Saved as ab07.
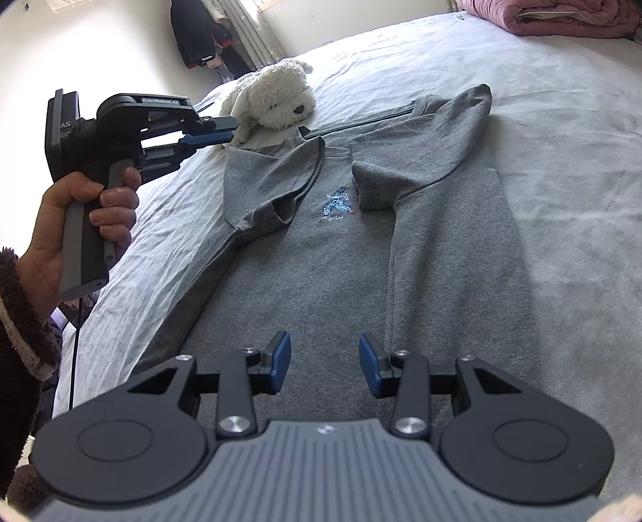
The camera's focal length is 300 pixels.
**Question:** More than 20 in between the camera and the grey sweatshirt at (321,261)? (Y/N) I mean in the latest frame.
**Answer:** N

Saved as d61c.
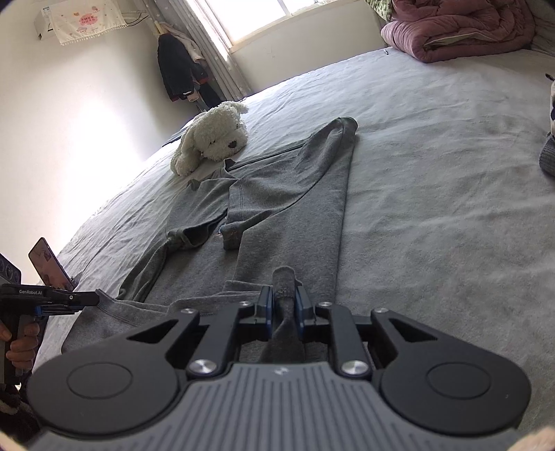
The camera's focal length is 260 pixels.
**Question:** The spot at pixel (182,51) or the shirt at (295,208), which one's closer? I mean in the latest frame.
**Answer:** The shirt at (295,208)

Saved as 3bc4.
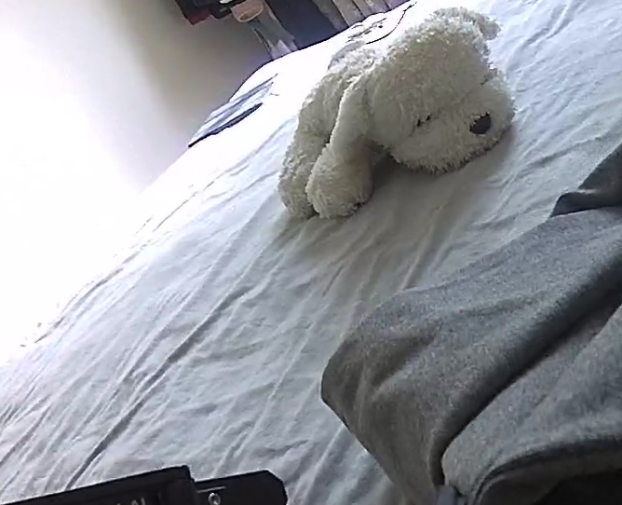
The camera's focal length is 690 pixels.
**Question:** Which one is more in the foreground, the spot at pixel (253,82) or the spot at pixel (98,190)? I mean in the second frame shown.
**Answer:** The spot at pixel (98,190)

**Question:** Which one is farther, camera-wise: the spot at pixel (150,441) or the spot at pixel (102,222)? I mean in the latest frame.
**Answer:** The spot at pixel (102,222)

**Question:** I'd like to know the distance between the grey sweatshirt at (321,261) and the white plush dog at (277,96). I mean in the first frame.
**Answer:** 14.7 in

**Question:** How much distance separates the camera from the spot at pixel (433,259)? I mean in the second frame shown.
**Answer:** 6.0 in

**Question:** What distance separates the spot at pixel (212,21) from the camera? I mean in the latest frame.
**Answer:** 106.1 in

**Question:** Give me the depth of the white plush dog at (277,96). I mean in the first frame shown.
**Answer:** 18.2 in

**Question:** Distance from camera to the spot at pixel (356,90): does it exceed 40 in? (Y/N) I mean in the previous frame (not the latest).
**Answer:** N

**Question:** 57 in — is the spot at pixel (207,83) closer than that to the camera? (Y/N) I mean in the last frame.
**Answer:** N

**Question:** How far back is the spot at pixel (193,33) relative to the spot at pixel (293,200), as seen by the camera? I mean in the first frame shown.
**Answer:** 53.9 in

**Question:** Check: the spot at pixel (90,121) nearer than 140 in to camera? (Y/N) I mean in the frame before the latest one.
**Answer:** Y

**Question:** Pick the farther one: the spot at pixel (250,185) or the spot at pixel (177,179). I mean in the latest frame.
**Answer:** The spot at pixel (177,179)

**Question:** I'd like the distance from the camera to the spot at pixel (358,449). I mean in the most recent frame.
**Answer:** 13.7 in

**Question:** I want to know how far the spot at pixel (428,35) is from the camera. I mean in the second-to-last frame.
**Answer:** 19.2 in

